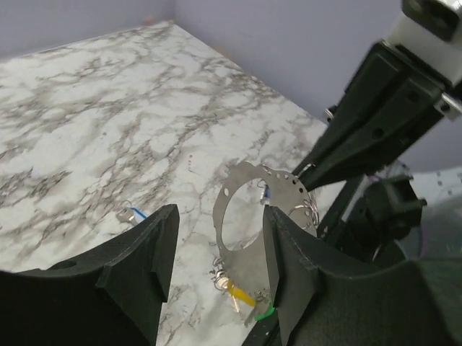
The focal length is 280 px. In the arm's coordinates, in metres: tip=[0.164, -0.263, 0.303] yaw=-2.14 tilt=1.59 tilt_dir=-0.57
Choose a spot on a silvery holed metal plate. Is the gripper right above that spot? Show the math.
Silvery holed metal plate: pixel (284, 185)
Where the gripper would land: (170, 334)
Offset right in the picture ≈ 0.063 m
Offset up in the picture ≈ 0.065 m
Picture right, in the arm's axes = (cos(yaw), sin(yaw)) = (cos(-2.14), sin(-2.14)) = (-0.539, -0.842)
Picture up, in the arm's axes = (-sin(yaw), cos(yaw)) = (0.842, -0.539)
Move = offset right × picture right + offset up × picture up = 0.063 × (-0.539, -0.842) + 0.065 × (0.842, -0.539) = (0.021, -0.088) m
Target = tip + move = (0.164, -0.263) + (0.021, -0.088) = (0.185, -0.351) m
Length of the move = √(0.021² + (-0.088)²) = 0.090 m
Lined up (within 0.02 m)? 0.090 ≥ 0.02, so no
